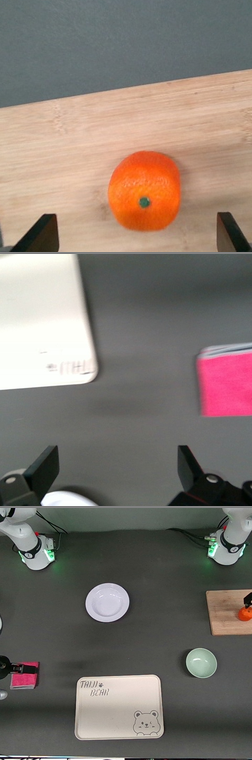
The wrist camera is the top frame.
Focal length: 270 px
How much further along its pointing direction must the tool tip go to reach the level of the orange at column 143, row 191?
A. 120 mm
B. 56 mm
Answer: B
